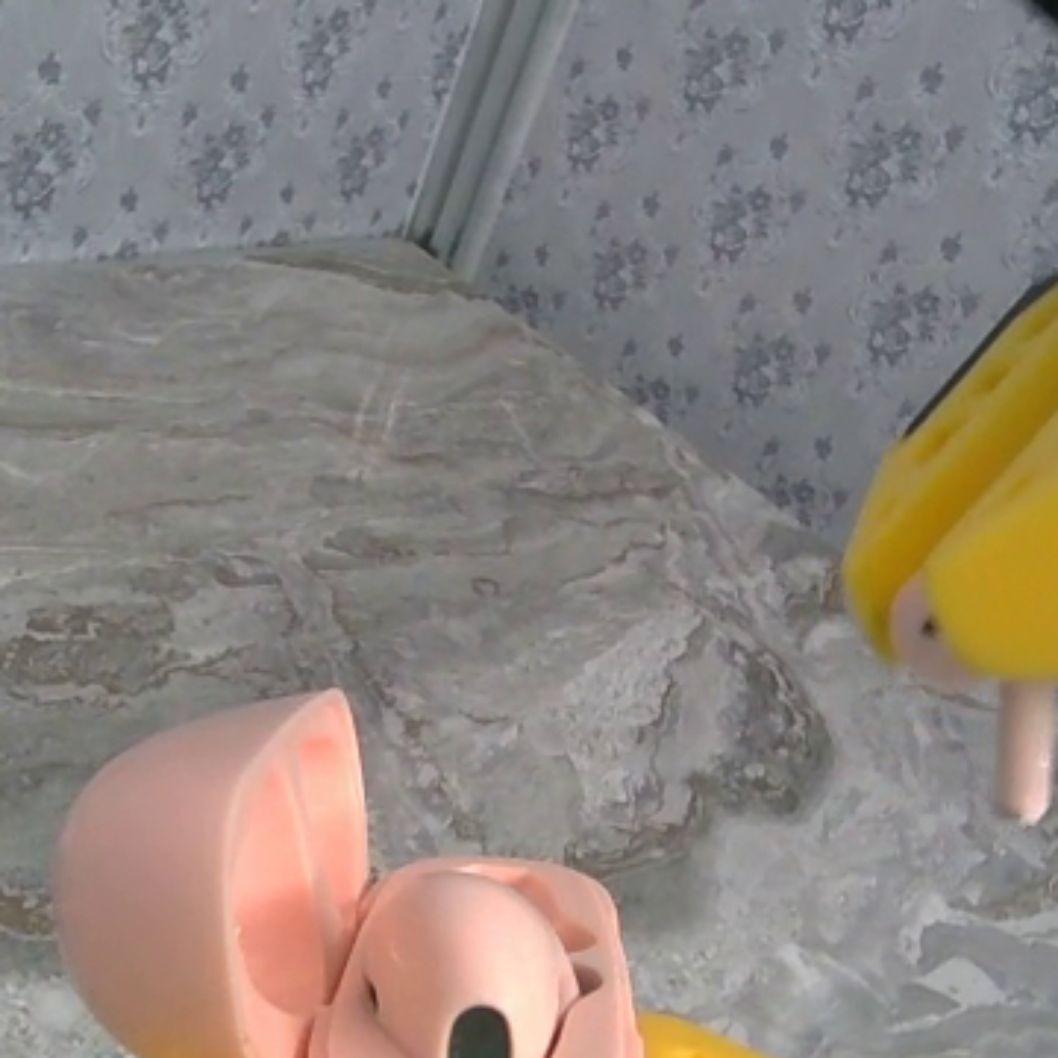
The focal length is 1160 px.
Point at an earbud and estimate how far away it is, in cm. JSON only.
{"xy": [471, 977], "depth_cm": 6.1}
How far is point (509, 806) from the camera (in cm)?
39.4
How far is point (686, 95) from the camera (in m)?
0.666
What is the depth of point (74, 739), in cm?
35.0
